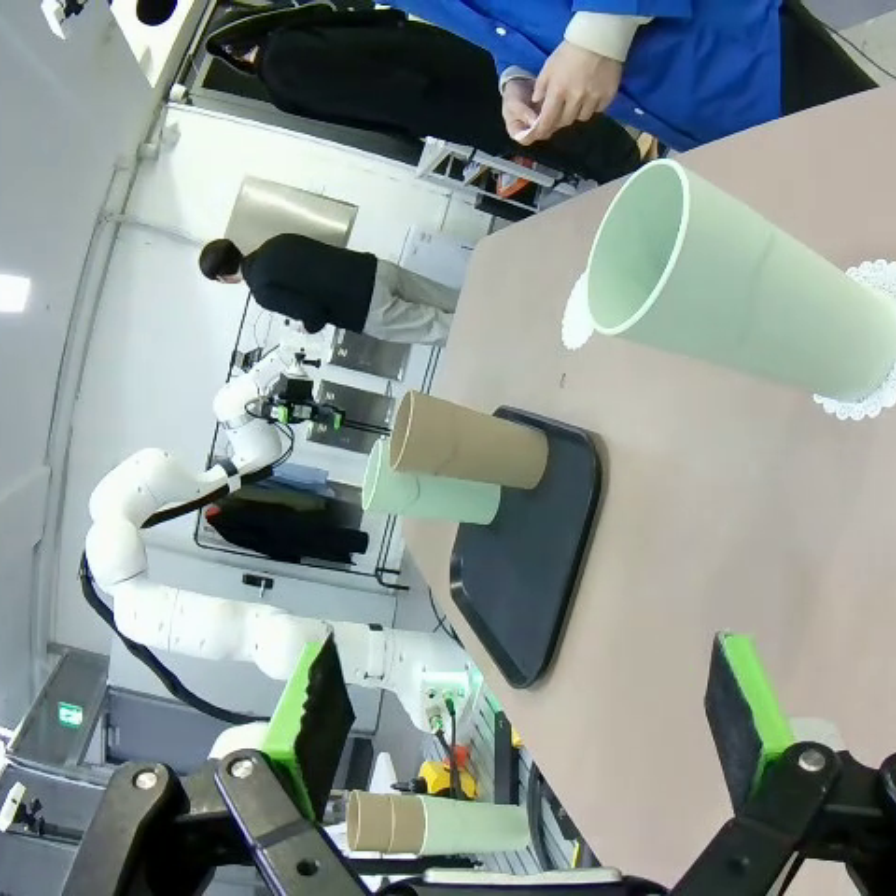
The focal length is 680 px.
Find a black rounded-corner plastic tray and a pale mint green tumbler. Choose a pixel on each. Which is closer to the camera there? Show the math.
Black rounded-corner plastic tray: at (516, 564), depth ≈ 73.4 cm
Pale mint green tumbler: at (693, 275), depth ≈ 26.6 cm
Depths: 26.6 < 73.4
Closer: pale mint green tumbler
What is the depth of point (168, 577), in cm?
401.7
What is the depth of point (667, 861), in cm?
39.9
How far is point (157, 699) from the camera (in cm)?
405.3
